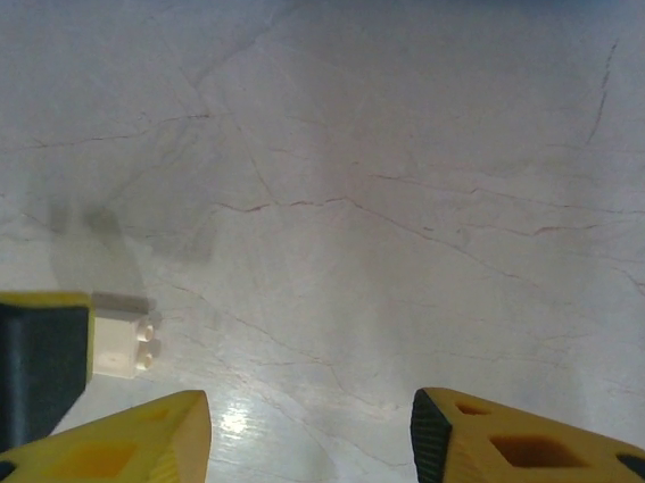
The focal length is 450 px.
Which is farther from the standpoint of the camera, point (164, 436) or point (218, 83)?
point (218, 83)

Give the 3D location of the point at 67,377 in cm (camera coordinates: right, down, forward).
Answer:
(-9.4, 5.0, 15.9)

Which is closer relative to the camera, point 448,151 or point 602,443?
point 602,443

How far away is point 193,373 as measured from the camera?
0.793 ft

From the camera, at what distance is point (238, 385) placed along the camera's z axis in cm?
23.9

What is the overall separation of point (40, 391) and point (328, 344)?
0.13 meters

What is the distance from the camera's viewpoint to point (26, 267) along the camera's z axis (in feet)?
0.81

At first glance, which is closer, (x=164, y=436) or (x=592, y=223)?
(x=164, y=436)

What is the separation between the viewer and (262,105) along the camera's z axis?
0.732 feet

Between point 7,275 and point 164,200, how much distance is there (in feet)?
0.36

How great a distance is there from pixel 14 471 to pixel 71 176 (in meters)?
0.22

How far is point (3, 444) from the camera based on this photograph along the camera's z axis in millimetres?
139

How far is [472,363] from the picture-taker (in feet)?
0.73

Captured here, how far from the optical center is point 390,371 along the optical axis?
0.23 metres

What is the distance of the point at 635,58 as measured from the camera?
20.1cm

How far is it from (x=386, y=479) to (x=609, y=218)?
0.17m

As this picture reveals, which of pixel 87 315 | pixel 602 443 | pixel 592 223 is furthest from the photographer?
pixel 592 223

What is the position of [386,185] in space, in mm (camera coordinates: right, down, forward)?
(31, -27, 220)

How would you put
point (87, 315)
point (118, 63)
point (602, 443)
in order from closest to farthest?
1. point (602, 443)
2. point (87, 315)
3. point (118, 63)

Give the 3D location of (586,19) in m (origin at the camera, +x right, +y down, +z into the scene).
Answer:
(0.117, -0.098, 0.202)

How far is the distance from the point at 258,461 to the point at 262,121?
0.600 ft

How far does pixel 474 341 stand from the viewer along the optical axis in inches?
8.72

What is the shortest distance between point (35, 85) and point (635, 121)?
30.0 centimetres
